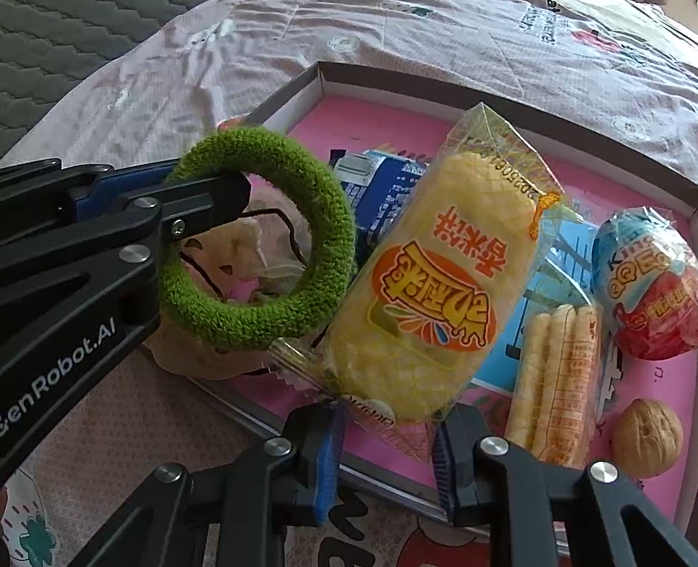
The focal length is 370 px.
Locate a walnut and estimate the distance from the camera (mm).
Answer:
[646, 431], 96 mm

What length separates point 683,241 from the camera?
0.111 m

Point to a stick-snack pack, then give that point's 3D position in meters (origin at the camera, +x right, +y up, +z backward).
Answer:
[557,378], at (0.068, -0.032, -0.103)

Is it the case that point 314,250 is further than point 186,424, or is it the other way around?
point 186,424

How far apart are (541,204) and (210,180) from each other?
0.102 meters

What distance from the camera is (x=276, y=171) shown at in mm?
119

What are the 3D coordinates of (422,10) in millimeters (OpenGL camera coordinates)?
(79, 333, -347)

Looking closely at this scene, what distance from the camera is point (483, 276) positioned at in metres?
0.088

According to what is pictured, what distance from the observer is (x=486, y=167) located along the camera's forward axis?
0.285 ft

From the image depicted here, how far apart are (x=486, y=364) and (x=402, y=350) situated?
7.7cm

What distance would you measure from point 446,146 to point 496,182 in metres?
0.018

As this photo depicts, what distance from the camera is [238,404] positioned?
143 mm

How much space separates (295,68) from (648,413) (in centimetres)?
34.9

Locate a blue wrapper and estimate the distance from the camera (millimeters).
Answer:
(390, 195), 165 millimeters

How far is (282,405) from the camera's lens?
0.480ft

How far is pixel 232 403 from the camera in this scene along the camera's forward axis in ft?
0.472

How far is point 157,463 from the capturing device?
0.138 m

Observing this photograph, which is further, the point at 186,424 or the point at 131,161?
the point at 131,161

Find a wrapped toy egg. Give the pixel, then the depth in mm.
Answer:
(653,283), 107 mm

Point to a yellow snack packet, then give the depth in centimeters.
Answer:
[432, 296], 8.7 centimeters

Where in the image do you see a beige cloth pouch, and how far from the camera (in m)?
(248, 254), 0.148 m

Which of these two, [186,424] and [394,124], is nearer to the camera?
[186,424]

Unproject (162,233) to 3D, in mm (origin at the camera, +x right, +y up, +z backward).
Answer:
(-54, 14, -95)
